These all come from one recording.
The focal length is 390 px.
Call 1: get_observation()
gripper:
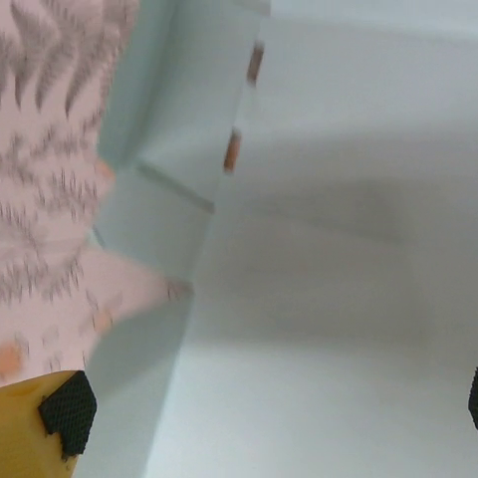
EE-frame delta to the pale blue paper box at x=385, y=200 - 0.047 m right; 0.014 m up; 0.095 m forward
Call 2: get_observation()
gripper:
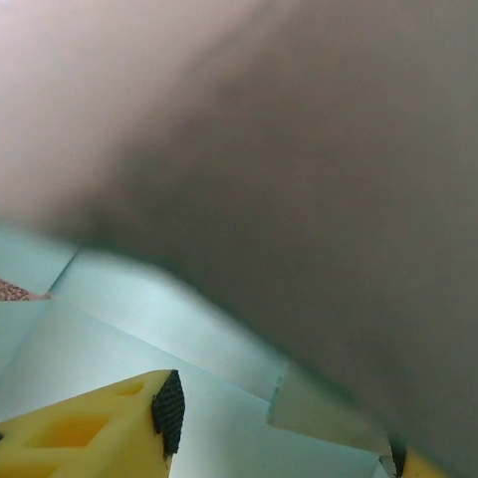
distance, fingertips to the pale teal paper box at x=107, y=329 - 0.086 m
